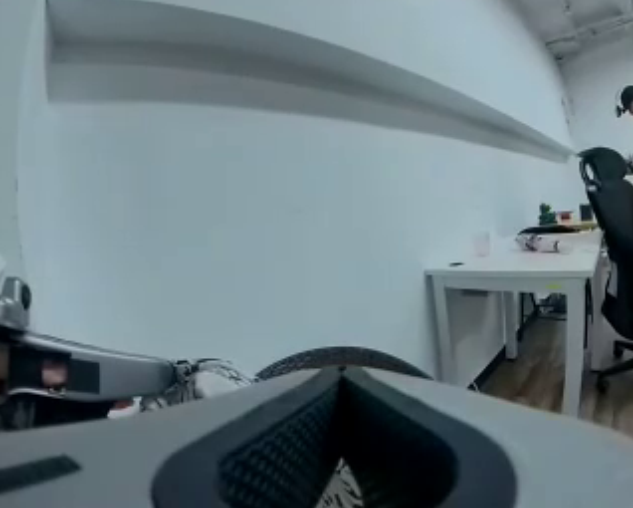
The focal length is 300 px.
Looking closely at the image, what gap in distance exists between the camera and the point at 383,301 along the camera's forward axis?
1.035 m

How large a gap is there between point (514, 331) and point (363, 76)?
1.675 meters

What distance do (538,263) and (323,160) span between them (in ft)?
2.712

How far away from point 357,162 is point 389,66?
1.165 ft

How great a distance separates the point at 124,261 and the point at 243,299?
11.45 inches

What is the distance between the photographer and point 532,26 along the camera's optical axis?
2.604 m

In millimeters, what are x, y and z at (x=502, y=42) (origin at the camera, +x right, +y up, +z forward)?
(1370, 1551, 1677)

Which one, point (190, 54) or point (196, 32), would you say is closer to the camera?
point (196, 32)

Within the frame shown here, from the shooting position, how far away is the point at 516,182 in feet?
6.366

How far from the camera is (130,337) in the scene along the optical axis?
594mm

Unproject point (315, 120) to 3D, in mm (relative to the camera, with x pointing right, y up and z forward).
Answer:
(-7, 417, 888)

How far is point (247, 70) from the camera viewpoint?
75.7cm

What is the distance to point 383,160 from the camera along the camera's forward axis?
106.1 centimetres

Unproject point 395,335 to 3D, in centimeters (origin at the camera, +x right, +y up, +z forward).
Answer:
(28.3, -30.1, 106.5)

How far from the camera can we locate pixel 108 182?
22.55 inches

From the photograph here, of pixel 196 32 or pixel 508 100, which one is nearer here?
pixel 196 32

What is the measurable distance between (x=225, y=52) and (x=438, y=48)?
3.078 feet

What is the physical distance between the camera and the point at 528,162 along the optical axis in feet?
7.175

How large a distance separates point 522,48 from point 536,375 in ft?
8.963

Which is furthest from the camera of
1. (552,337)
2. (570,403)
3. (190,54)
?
(552,337)

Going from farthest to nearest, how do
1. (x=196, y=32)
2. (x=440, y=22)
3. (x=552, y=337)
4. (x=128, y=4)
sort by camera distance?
(x=552, y=337) > (x=440, y=22) > (x=196, y=32) > (x=128, y=4)

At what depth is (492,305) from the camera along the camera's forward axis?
1.555 metres
